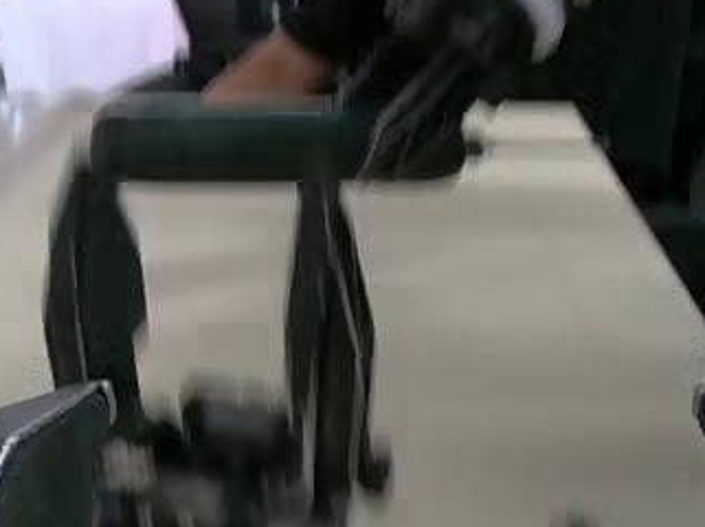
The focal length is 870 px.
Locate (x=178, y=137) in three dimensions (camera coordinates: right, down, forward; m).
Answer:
(-0.034, -0.025, 0.174)

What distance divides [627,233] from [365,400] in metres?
0.343

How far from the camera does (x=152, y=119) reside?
17.5 centimetres

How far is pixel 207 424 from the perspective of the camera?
19.9cm

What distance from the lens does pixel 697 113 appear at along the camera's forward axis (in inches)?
37.54

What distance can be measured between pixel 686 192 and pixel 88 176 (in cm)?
90.2

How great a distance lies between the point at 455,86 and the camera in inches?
11.77

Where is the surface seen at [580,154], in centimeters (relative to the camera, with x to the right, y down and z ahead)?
(16.2, -7.6, 62.8)

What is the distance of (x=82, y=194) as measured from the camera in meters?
0.178

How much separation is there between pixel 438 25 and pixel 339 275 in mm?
155

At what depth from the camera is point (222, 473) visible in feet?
0.627

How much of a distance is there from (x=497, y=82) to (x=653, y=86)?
590 millimetres

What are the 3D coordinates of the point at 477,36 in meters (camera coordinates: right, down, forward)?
(0.042, -0.075, 0.300)

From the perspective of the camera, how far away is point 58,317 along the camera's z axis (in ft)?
0.594

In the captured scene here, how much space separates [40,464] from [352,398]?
0.110 meters

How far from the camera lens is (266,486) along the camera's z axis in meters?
0.190

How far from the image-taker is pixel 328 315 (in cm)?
17.4
